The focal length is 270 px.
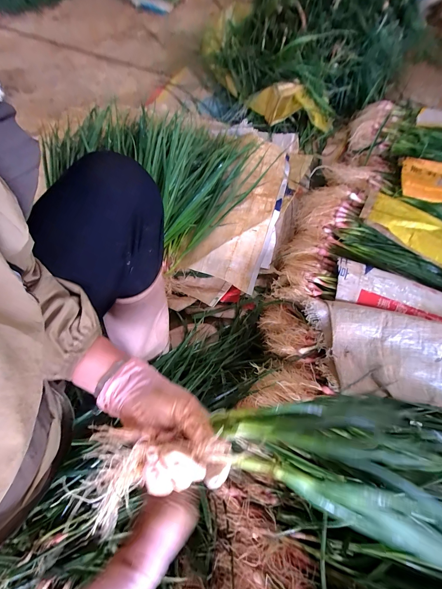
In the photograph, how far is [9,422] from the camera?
19.7 centimetres

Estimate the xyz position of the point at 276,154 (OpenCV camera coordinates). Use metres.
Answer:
(0.189, -0.479, 0.910)

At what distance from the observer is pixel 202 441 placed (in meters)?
0.261

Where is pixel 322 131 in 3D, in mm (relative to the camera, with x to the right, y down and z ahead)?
(396, -644, 1053)

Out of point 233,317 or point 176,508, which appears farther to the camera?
point 233,317

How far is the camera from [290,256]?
70.3 centimetres

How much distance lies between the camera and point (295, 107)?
3.448ft

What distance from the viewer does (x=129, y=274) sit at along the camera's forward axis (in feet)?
1.240

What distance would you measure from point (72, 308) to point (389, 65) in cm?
136.8

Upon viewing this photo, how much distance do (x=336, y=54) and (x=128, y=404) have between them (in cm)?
148.8

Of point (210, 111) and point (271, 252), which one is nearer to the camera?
point (271, 252)

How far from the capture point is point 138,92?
3.786 feet

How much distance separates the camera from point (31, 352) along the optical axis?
22.9cm

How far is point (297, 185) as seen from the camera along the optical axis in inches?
35.26

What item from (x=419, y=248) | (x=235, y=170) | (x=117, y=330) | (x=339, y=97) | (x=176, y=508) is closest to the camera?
(x=176, y=508)

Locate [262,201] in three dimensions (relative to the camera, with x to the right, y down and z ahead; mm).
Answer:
(118, -270, 772)

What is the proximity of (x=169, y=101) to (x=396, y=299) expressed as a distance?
1121 millimetres

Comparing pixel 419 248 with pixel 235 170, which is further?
pixel 235 170

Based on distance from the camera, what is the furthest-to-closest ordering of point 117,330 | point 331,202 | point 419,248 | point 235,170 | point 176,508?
point 235,170 → point 331,202 → point 419,248 → point 117,330 → point 176,508

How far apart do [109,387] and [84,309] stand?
0.099 metres

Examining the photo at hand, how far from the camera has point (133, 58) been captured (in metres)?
1.312

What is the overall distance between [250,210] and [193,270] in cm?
24.2

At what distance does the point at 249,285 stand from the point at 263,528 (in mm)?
491
